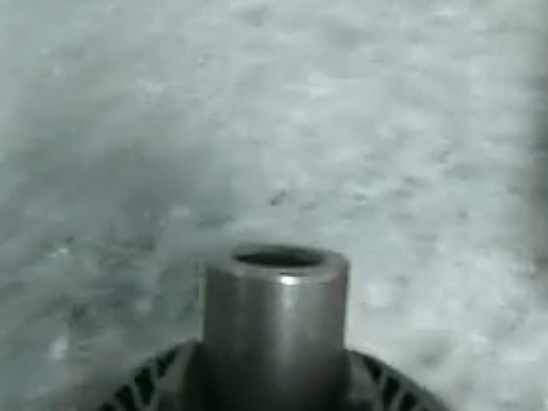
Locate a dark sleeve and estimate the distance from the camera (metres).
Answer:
(278, 319), 0.114 metres

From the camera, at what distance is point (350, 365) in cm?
12.5

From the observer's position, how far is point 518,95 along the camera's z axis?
0.740 ft

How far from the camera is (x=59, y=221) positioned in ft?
0.76

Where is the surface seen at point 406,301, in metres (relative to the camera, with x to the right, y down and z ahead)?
(0.031, 0.023, 0.211)

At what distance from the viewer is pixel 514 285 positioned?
209 mm

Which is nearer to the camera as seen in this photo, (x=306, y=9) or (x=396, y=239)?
(x=396, y=239)

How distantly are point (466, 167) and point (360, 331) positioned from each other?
4.9 centimetres

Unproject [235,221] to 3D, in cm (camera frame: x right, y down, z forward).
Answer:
(-0.9, 0.4, 22.4)

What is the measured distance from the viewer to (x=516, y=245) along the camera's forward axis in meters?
0.21

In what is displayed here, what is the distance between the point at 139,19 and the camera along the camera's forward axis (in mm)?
248

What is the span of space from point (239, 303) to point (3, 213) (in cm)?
13.5

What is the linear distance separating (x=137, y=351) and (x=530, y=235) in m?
0.10

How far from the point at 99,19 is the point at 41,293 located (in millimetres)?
77

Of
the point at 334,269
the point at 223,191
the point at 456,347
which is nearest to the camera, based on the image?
the point at 334,269

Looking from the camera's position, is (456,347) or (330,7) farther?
(330,7)

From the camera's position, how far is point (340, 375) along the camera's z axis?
0.400 ft

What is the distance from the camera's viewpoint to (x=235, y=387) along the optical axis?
117 mm
